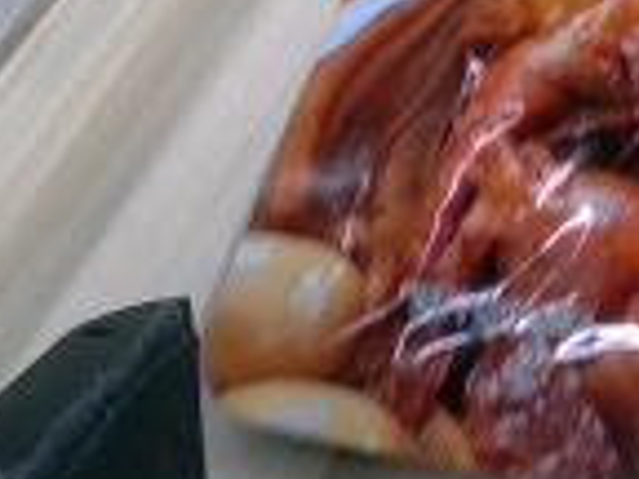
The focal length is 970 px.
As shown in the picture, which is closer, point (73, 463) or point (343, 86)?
point (73, 463)

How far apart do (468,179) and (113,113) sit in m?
0.059

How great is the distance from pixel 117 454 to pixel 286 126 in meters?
0.086

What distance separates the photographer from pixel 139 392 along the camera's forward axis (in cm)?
8.2

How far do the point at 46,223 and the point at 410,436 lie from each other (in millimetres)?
64

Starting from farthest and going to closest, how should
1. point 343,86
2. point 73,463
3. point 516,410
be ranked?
point 343,86
point 516,410
point 73,463

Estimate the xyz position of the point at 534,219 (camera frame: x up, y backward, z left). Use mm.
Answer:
(3, -134, -31)

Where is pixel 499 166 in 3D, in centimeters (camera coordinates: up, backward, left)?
(1.1, -13.9, -2.6)

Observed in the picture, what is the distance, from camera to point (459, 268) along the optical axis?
0.133 m

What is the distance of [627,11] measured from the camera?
150mm

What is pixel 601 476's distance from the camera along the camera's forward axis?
0.397 ft

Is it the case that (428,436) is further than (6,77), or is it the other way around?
(6,77)

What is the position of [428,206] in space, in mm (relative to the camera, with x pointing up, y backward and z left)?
(5, -138, -16)

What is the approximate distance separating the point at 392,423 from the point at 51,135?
2.85 inches

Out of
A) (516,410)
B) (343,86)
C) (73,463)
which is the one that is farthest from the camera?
(343,86)

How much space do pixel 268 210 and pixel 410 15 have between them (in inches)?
1.61

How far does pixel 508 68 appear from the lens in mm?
147

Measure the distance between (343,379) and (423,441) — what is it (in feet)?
0.045

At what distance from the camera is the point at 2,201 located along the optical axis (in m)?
0.154

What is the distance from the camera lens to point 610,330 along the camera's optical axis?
0.126m

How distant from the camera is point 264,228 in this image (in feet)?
0.472

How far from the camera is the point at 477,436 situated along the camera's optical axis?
0.125m
